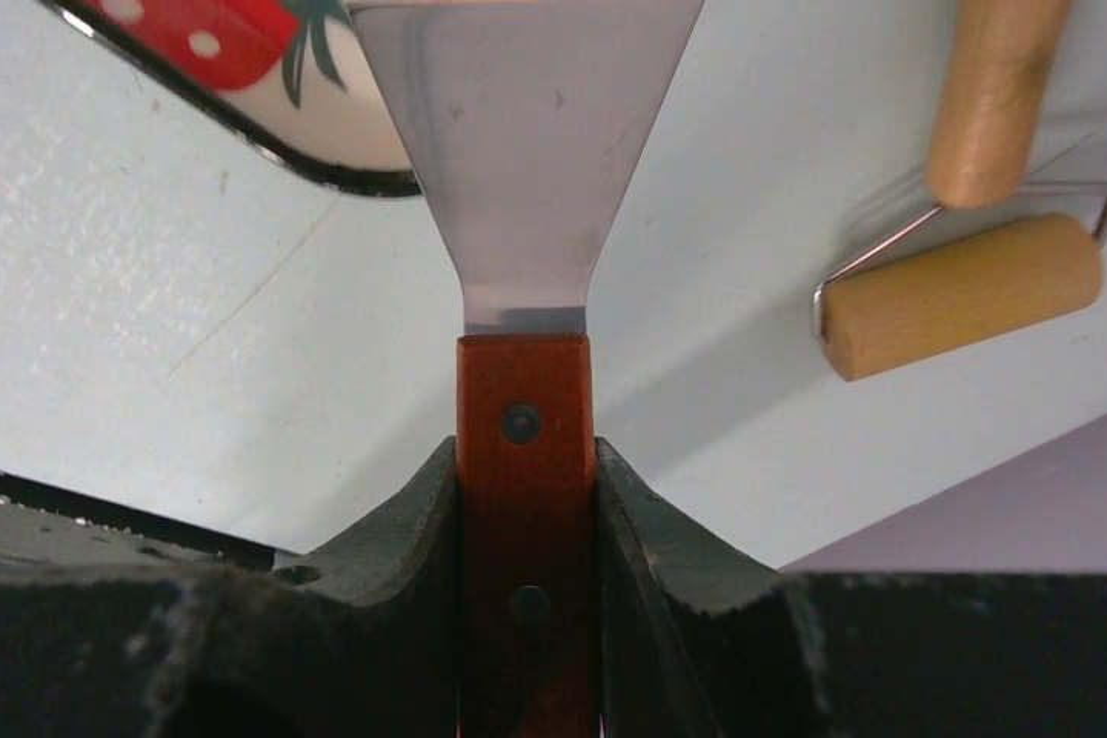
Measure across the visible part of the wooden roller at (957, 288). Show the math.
True size ~ 3.9 cm
Edges: (944, 246), (975, 342)
Size in pixels = sqrt((975 - 944)**2 + (342 - 246)**2) = 101 px
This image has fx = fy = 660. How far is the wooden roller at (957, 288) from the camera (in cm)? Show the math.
Depth = focal length * true size / size in pixels = 660 * 3.9 / 101 = 25.5 cm
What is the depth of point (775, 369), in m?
0.31
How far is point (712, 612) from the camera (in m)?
0.05
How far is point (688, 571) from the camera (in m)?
0.07
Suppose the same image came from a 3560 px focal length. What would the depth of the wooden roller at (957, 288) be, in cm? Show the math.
Depth = focal length * true size / size in pixels = 3560 * 3.9 / 101 = 137.5 cm
